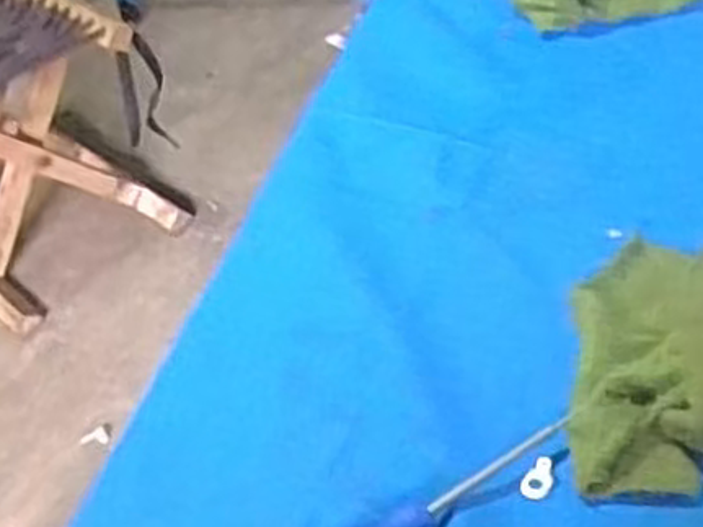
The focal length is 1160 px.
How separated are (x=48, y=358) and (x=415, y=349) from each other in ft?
3.219

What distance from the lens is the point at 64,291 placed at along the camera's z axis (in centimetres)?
144.7

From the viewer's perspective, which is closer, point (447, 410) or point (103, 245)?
point (447, 410)

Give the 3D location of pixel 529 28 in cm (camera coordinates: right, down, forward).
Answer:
(10.0, -13.2, 65.6)

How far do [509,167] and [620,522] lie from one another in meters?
0.214

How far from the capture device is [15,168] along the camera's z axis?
1.407 m

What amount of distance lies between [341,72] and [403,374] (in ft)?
0.741

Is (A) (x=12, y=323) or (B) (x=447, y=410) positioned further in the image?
(A) (x=12, y=323)

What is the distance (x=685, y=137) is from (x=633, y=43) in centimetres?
8.8

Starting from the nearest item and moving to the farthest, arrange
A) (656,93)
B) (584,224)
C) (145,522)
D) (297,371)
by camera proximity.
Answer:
(145,522), (297,371), (584,224), (656,93)

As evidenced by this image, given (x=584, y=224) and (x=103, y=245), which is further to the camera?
(x=103, y=245)

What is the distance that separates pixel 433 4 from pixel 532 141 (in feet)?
0.441

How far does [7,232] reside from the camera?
1459 mm

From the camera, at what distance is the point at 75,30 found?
134.5cm

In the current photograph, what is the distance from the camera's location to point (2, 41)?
1377 millimetres

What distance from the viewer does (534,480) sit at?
0.435 meters

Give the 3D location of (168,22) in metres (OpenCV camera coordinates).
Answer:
(-0.293, -0.388, 1.897)

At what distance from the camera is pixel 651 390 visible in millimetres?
440

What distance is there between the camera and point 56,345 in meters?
1.396

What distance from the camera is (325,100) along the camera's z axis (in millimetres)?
627

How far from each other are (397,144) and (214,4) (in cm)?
142.3

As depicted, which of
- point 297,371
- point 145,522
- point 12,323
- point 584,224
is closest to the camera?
point 145,522

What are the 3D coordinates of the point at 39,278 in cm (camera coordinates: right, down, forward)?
(-38.3, 1.8, 144.9)
